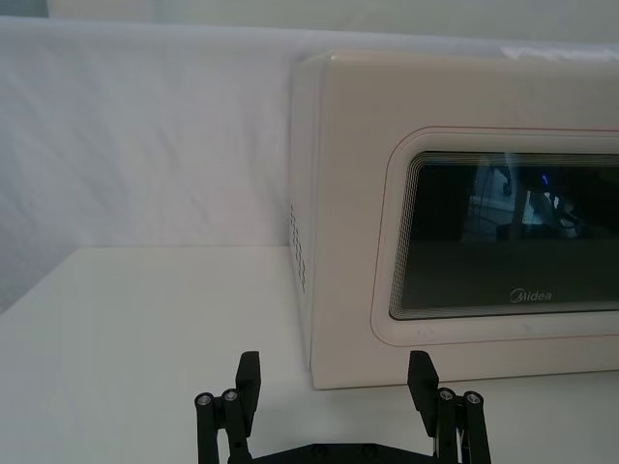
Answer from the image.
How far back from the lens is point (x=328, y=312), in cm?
26.5
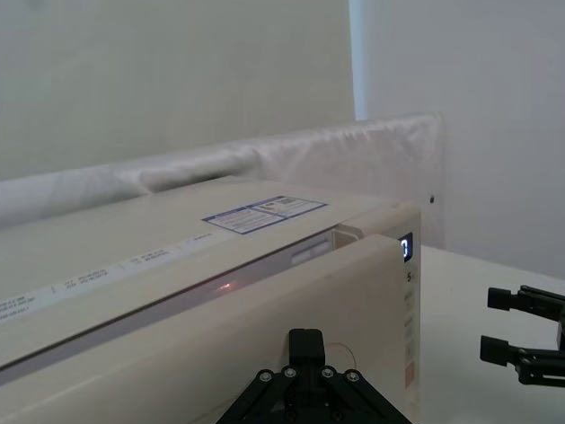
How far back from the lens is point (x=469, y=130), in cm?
80.2
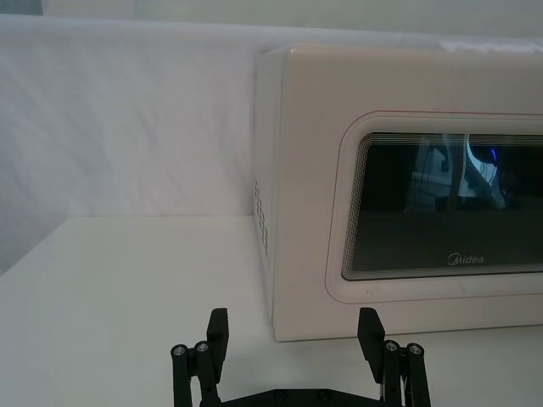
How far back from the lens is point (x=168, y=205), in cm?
55.0
